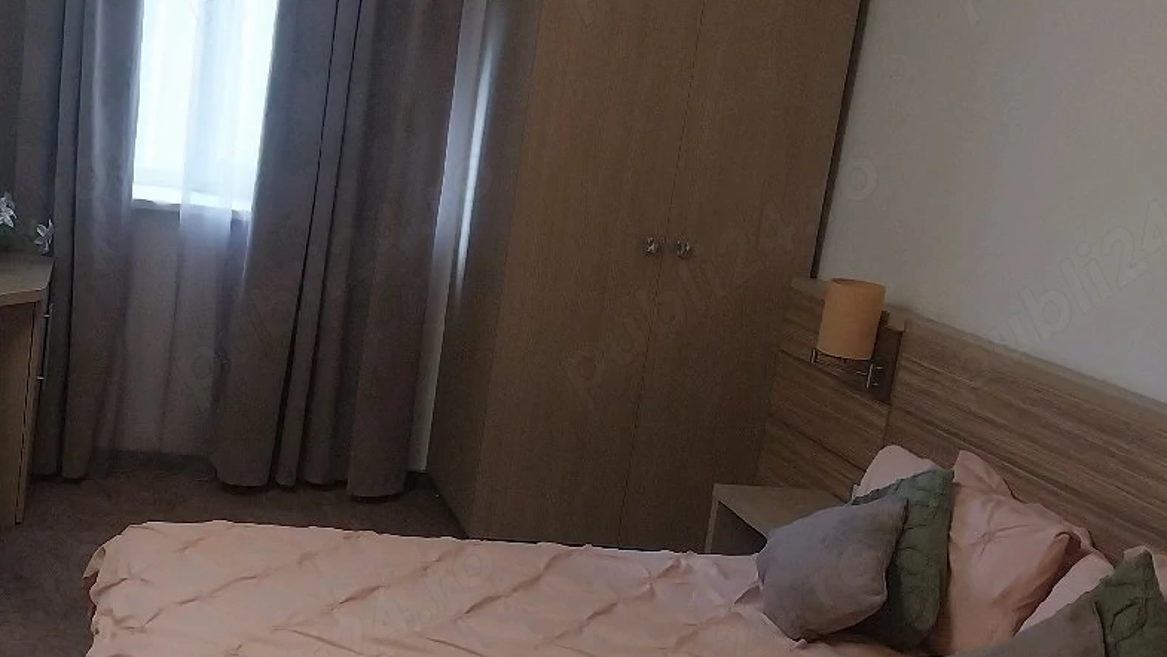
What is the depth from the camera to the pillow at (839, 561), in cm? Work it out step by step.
Opposite edges: (756, 559), (892, 558)
Actual size parallel to the image plane ≈ 27.7 cm
Size in pixels = √((892 − 756)² + (559 − 558)²) = 136 px
Focal length ≈ 1490 px
Distance from the camera = focal length × actual size ÷ size in pixels = 1490 × 27.7 ÷ 136 = 303.5 cm
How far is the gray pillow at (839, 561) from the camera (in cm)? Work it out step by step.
Opposite edges: (756, 560), (891, 560)
Actual size parallel to the image plane ≈ 27.5 cm
Size in pixels = 891 − 756 = 135 px
Distance from the camera = focal length × actual size ÷ size in pixels = 1490 × 27.5 ÷ 135 = 303.5 cm
